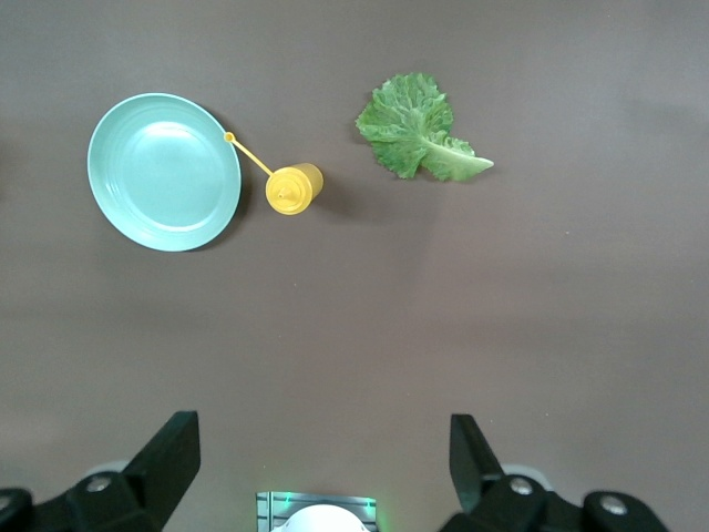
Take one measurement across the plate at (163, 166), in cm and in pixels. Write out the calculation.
Physical size ≈ 19.8 cm
Edge pixels: (127, 99), (200, 245)
Apparent size = √((200 − 127)² + (245 − 99)²) = 163 px
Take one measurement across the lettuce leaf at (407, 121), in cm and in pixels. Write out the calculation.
Physical size ≈ 14.2 cm
Edge pixels: (382, 85), (447, 179)
Apparent size = √((447 − 382)² + (179 − 85)²) = 114 px
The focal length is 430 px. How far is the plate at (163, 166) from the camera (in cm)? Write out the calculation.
Depth = focal length × physical size / apparent size = 430 × 19.8 / 163 = 52.2 cm
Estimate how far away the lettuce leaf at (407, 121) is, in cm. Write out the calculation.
Depth = focal length × physical size / apparent size = 430 × 14.2 / 114 = 53.6 cm
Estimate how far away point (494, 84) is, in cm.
53.3
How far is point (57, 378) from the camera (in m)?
0.65
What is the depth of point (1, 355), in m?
0.65
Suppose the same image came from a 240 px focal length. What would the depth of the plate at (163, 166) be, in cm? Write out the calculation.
Depth = focal length × physical size / apparent size = 240 × 19.8 / 163 = 29.2 cm
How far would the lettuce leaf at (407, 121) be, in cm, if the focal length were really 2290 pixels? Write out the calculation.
Depth = focal length × physical size / apparent size = 2290 × 14.2 / 114 = 285.2 cm
